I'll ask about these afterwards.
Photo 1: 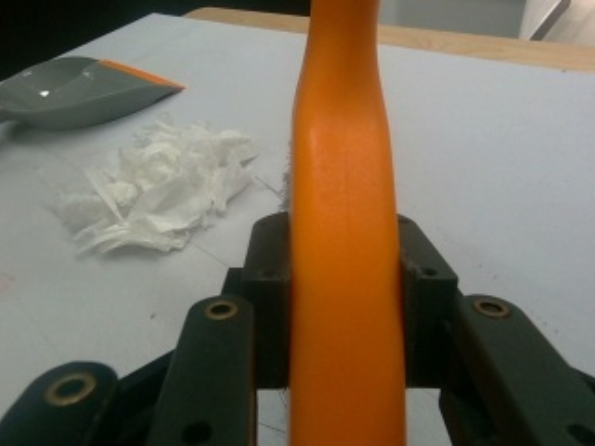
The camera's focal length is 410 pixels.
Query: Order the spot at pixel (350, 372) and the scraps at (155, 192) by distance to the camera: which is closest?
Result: the spot at pixel (350, 372)
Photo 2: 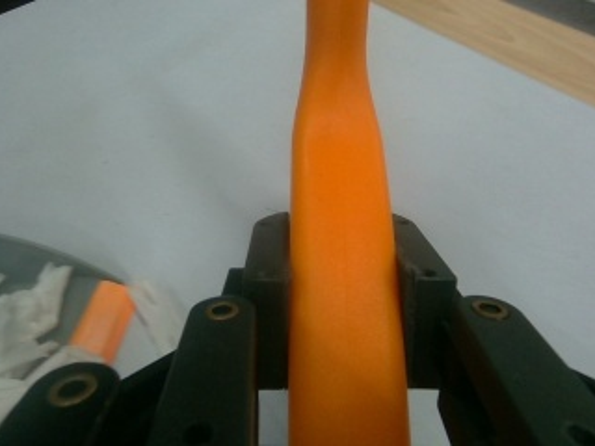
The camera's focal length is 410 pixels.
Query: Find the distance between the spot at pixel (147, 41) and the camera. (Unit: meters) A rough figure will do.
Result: 0.27 metres
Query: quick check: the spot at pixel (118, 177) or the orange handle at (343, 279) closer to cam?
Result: the orange handle at (343, 279)
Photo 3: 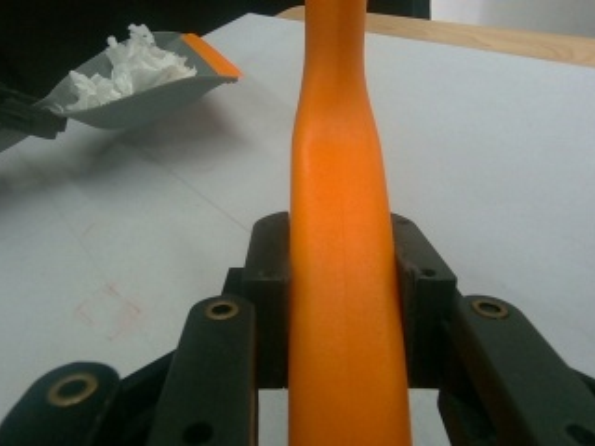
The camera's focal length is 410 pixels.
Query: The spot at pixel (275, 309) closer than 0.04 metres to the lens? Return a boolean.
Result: false
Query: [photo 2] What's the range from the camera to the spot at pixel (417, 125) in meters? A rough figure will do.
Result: 0.22 metres
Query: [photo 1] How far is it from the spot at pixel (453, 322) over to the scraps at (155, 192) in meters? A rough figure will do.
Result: 0.22 metres
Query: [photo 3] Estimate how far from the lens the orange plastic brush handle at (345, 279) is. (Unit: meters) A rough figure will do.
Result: 0.08 metres
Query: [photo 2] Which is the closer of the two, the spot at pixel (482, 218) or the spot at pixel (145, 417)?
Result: the spot at pixel (145, 417)
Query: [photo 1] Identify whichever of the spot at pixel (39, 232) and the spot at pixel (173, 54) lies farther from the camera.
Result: the spot at pixel (173, 54)
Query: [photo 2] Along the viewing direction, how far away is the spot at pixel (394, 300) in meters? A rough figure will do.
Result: 0.08 metres
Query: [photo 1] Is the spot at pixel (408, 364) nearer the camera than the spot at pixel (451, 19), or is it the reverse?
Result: the spot at pixel (408, 364)
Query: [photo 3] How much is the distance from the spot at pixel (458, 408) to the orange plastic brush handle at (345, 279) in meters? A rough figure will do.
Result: 0.03 metres
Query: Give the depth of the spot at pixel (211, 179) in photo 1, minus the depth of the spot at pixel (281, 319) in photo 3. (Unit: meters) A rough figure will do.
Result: 0.19 metres
